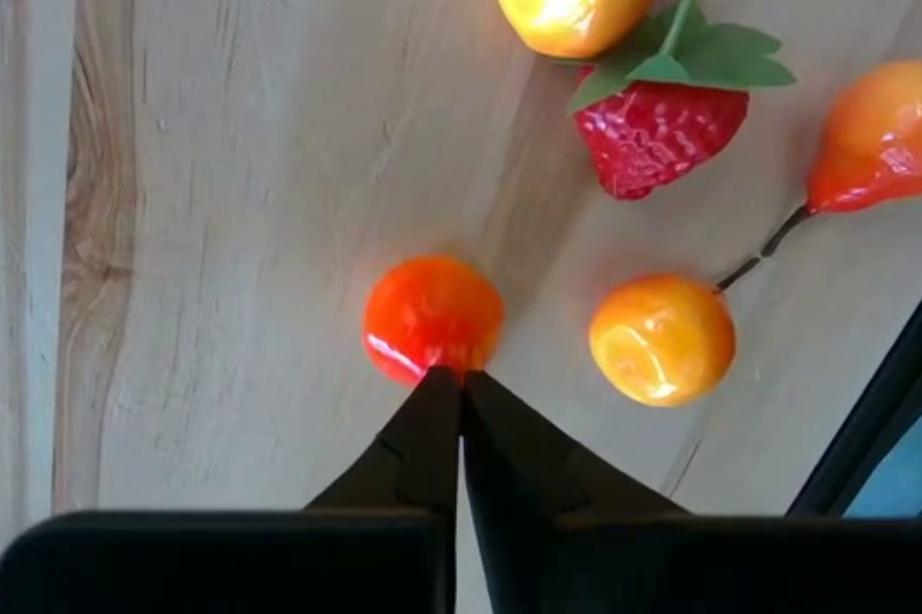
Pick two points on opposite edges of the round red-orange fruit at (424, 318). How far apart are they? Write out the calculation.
True span ≈ 3.2 cm
Edge pixels: (362, 334), (500, 299)
Span in pixels = sqrt((500 - 362)^2 + (334 - 299)^2) = 142 px
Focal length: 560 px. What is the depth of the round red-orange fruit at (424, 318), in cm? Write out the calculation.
Depth = focal length * true span / span in pixels = 560 * 3.2 / 142 = 12.6 cm
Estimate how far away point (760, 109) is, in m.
0.13
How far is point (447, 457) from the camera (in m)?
0.07
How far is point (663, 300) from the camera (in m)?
0.13
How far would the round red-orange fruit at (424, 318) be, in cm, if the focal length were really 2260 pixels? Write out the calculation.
Depth = focal length * true span / span in pixels = 2260 * 3.2 / 142 = 50.9 cm
